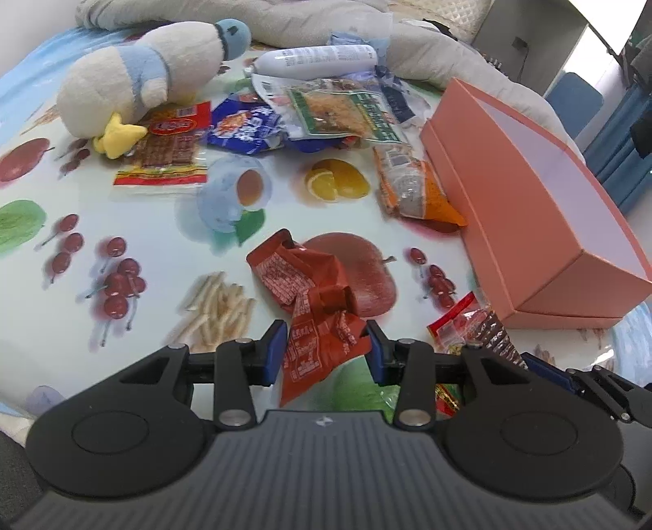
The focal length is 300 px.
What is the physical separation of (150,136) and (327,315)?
28.4 cm

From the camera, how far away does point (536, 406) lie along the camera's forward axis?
5.4 cm

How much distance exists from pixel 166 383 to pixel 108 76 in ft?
0.945

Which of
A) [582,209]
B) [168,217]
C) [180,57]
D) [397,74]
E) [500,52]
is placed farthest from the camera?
[500,52]

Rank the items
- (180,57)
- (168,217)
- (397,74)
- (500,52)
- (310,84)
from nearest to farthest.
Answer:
(168,217)
(180,57)
(310,84)
(397,74)
(500,52)

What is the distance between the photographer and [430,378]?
77 millimetres

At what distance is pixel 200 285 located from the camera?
0.652 feet

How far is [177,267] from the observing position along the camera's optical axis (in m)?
0.201

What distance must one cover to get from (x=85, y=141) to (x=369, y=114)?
347mm

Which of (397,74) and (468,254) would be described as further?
(397,74)

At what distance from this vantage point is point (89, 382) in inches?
5.05

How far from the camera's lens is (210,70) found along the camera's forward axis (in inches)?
12.02

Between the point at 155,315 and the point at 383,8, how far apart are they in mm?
1009

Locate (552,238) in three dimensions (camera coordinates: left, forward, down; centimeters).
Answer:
(-18.2, 19.8, -1.4)

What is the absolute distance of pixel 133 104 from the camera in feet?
0.760

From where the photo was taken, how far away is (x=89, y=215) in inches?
7.86

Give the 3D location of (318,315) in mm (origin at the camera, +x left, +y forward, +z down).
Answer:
(4, 153, 30)

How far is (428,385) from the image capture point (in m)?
0.074

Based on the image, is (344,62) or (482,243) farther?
(344,62)

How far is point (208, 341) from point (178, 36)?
32.5 cm

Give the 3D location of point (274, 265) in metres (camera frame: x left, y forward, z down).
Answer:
(0.031, 0.182, 0.006)

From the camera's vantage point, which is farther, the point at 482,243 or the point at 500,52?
the point at 500,52

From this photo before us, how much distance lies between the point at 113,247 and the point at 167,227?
48 mm
